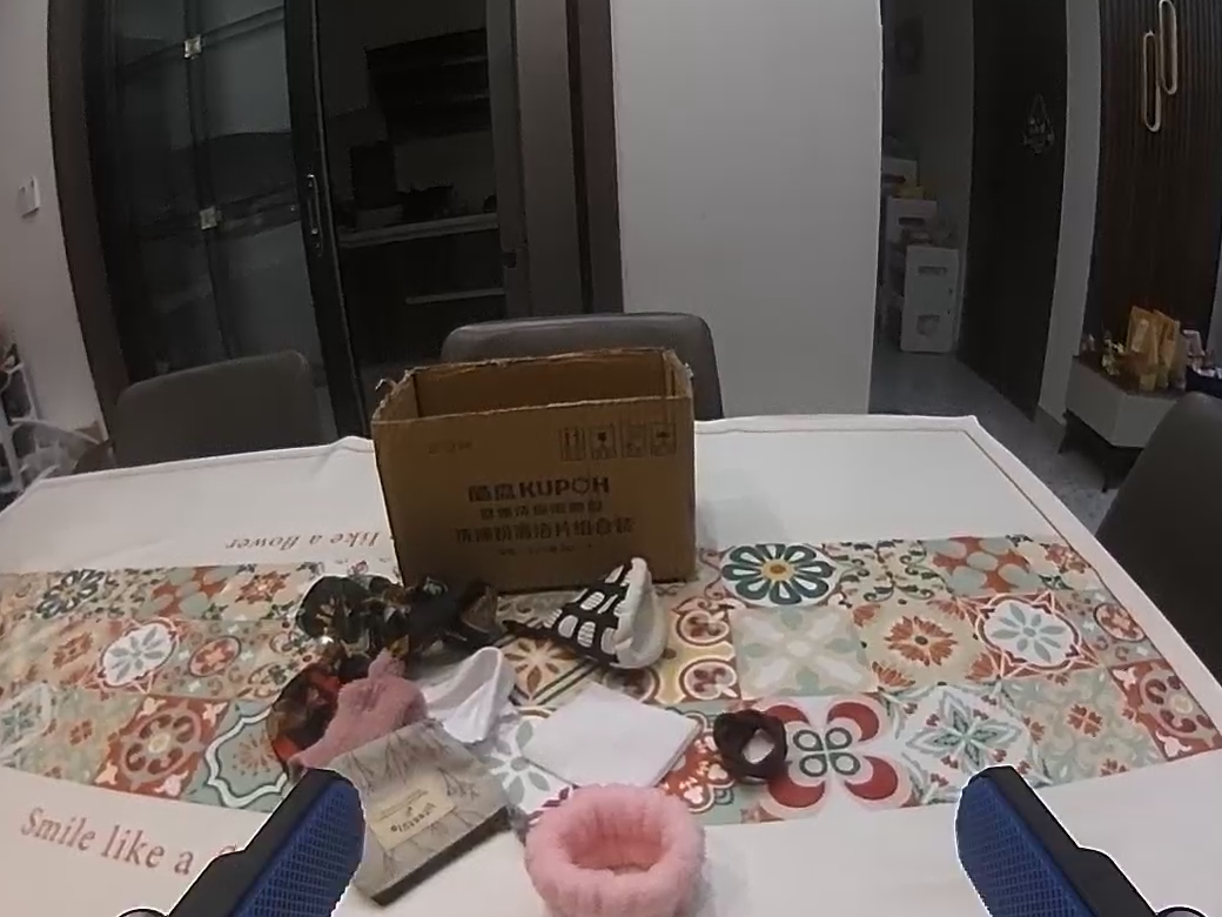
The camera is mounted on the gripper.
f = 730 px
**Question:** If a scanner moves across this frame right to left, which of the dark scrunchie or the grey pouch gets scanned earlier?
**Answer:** The dark scrunchie

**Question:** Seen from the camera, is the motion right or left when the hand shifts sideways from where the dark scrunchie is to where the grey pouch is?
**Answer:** Left

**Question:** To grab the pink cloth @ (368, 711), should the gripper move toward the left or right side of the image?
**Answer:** Left

